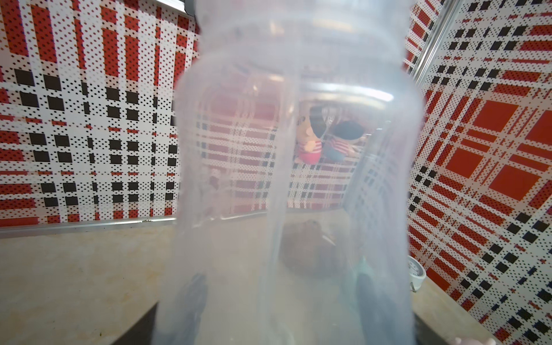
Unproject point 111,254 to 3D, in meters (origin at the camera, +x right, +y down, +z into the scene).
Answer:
(-0.331, 0.156, 0.383)

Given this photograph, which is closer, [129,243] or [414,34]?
[129,243]

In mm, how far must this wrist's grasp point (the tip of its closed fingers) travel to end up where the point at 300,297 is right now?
171

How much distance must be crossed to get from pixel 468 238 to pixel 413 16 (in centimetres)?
66.8

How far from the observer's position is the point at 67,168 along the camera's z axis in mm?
396

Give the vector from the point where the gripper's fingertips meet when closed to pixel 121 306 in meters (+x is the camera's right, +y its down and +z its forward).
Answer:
(-0.257, 0.156, 0.220)

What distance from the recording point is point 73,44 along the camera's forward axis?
32.0 centimetres

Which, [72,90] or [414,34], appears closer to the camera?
[72,90]

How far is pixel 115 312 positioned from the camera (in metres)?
0.307

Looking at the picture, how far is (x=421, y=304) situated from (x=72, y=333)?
0.712 metres

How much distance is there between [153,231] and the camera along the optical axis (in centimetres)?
45.9

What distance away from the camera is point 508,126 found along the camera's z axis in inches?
21.32

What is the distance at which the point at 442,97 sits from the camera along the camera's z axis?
666mm

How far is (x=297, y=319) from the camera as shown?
0.208 ft

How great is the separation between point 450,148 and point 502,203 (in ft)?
0.635

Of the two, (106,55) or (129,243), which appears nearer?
(106,55)

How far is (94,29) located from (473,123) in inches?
37.73

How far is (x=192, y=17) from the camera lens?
1.214 feet

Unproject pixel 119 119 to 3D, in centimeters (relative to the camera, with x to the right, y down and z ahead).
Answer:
(-32.7, -9.9, 39.8)

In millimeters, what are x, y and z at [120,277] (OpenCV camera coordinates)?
(-288, 181, 352)

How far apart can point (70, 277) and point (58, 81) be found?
1.033ft

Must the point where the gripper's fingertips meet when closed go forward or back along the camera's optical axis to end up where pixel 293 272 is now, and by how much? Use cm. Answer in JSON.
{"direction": "forward", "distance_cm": 9.2}

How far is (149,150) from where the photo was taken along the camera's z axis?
452mm

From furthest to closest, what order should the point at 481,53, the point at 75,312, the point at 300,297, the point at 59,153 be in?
the point at 481,53 → the point at 59,153 → the point at 75,312 → the point at 300,297

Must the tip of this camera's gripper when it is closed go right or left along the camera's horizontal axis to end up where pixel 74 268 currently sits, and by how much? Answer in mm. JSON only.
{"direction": "left", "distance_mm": 363}

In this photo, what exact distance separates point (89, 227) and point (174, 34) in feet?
1.373

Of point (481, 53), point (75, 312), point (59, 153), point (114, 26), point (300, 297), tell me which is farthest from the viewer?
point (481, 53)
